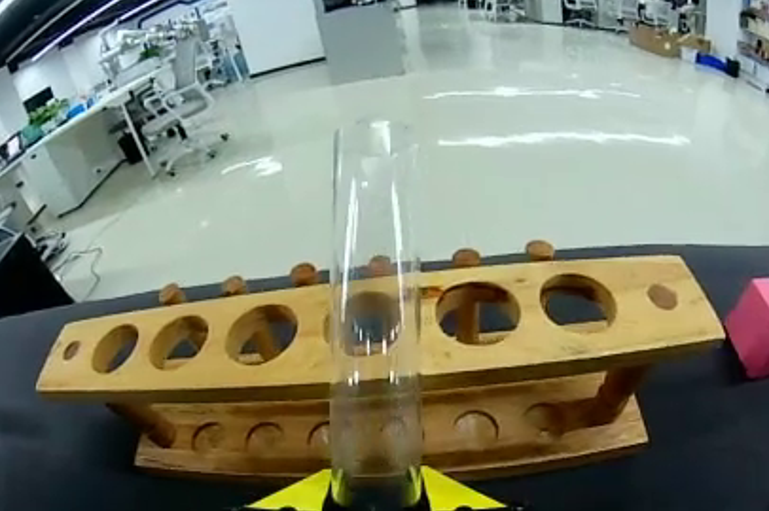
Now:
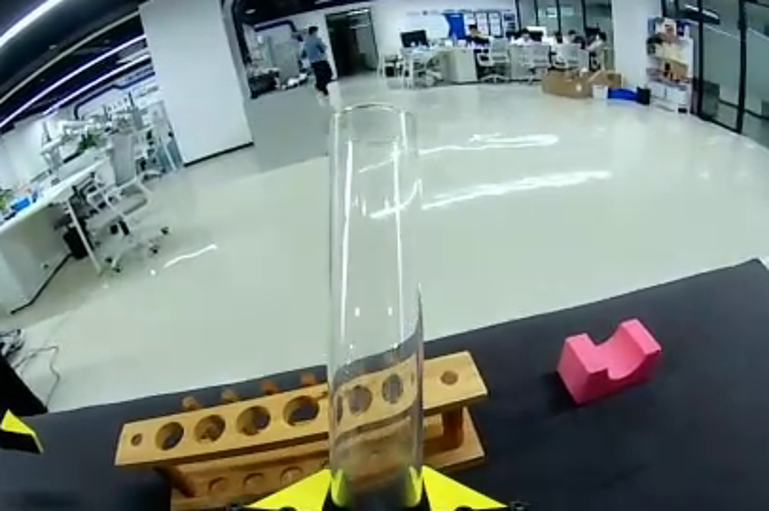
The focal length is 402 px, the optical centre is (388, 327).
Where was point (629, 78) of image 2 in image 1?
[719, 47]
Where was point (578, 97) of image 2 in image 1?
[666, 55]
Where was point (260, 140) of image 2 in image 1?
[332, 55]
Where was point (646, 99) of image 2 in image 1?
[735, 71]
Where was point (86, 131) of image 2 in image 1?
[147, 40]
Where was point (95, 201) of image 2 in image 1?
[153, 106]
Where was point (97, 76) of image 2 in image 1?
out of view
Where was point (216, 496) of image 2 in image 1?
[204, 453]
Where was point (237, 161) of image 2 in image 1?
[307, 74]
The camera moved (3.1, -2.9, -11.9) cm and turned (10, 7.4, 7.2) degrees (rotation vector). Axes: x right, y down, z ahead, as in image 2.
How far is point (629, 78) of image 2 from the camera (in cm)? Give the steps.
In image 1: (719, 47)
Lens distortion: too large to triangulate
Depth: about 459.9 cm
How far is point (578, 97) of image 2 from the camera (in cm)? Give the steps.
In image 1: (666, 55)
Lens distortion: too large to triangulate
Depth: about 467.1 cm
